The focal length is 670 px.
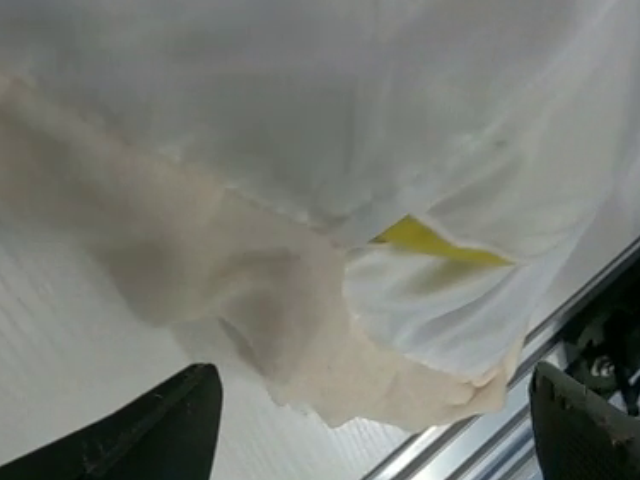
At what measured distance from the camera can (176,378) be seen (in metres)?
0.135

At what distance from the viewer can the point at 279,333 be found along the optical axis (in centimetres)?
22.7

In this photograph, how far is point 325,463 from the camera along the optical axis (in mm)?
285

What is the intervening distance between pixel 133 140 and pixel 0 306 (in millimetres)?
61

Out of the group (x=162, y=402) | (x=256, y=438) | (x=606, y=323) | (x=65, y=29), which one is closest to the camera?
(x=162, y=402)

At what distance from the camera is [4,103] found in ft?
0.574

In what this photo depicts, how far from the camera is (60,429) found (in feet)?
0.701

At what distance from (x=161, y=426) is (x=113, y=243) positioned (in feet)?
0.329

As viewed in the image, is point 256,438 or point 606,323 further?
point 606,323

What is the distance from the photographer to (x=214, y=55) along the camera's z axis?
0.621 feet

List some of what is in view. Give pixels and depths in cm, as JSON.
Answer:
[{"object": "frill", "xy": [323, 345], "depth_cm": 23.2}]

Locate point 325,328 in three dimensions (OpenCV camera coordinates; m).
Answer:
(0.002, 0.031, 0.228)

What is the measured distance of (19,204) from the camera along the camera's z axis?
0.187m

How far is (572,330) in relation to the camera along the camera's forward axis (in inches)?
14.13

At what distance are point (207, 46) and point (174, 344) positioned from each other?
9.7 cm

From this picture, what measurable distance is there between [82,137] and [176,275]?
50 mm

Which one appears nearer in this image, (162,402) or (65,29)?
(162,402)

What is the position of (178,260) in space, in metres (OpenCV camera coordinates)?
(-0.043, 0.007, 0.207)
